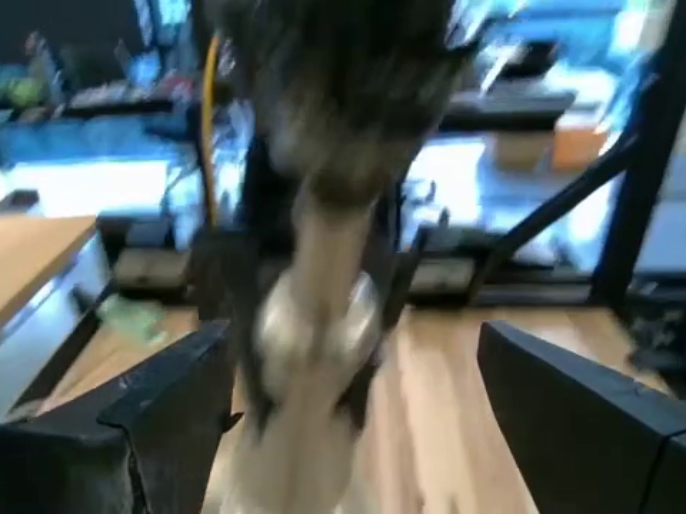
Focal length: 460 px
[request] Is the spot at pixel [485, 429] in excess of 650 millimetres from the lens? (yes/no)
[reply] No
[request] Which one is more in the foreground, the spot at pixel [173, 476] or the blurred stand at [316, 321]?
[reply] The spot at pixel [173, 476]
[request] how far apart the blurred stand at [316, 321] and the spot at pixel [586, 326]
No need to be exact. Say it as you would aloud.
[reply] Six hundred twenty-eight millimetres
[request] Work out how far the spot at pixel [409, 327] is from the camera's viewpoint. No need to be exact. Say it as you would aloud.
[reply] Six hundred eighty millimetres
